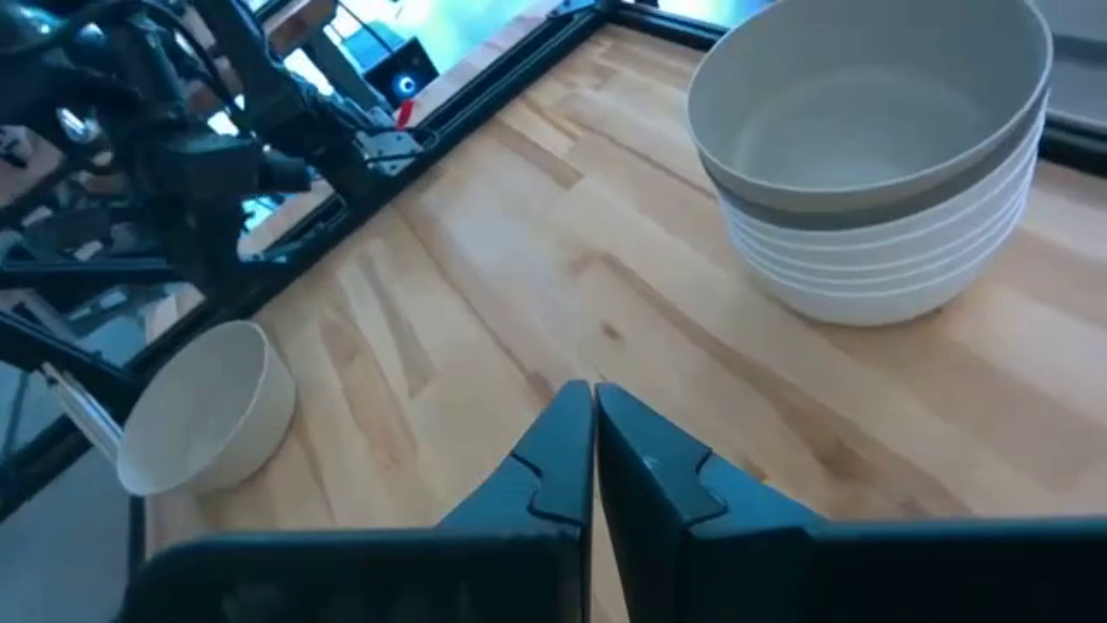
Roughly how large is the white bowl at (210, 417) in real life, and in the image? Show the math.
Actual size ≈ 16.1 cm
Edge pixels: (134, 494), (276, 352)
Apparent size = √((276 - 134)² + (494 - 352)²) = 201 px
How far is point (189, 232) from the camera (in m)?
0.40
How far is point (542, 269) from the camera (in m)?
0.50
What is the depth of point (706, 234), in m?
0.45
